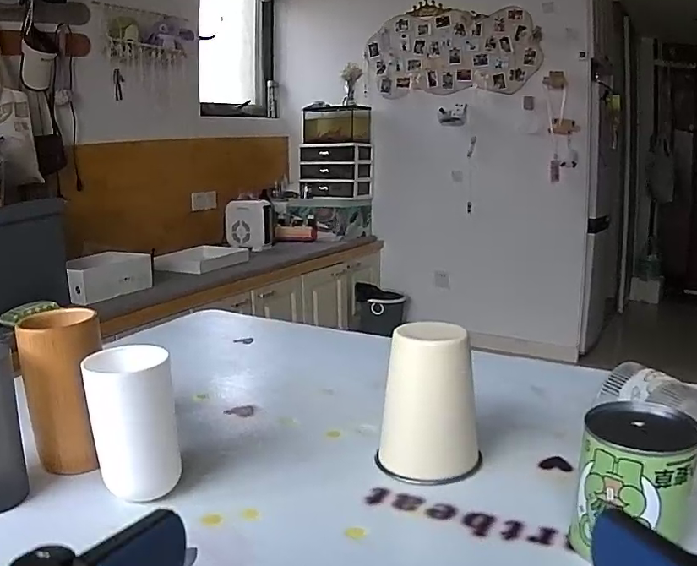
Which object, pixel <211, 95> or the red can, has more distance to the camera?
The camera can't see the red can from here.
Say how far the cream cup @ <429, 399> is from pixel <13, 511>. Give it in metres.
~0.31 m.
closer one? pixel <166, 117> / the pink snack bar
This photo doesn't show any pink snack bar.
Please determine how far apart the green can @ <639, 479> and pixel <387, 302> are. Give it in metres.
~2.76 m.
